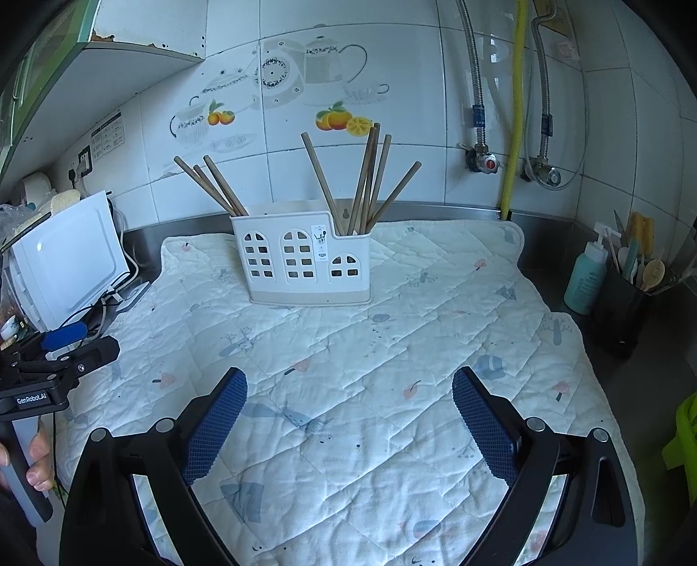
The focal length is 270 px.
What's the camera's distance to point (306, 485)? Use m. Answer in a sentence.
Point (306, 485) appears at a camera distance of 0.179 m.
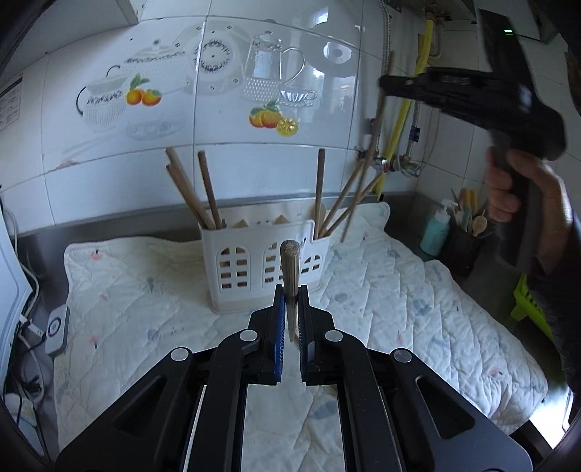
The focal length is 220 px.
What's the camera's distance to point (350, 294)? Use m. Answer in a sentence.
Point (350, 294) appears at a camera distance of 0.381 m.
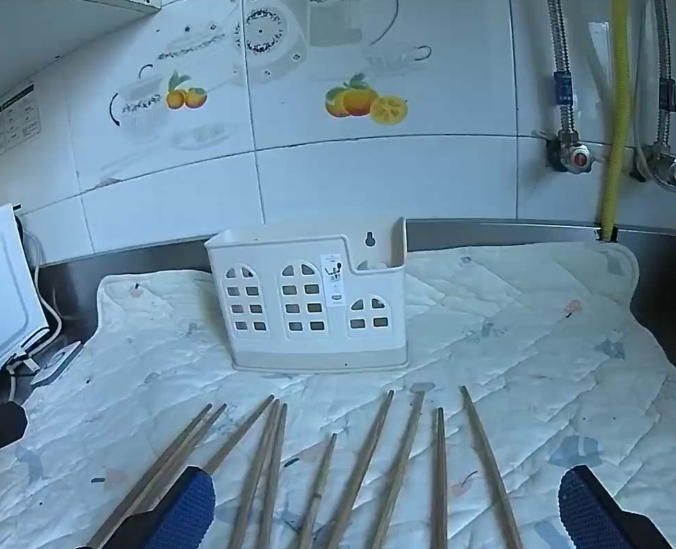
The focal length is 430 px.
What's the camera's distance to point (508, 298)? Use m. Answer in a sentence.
Point (508, 298) appears at a camera distance of 0.505 m.
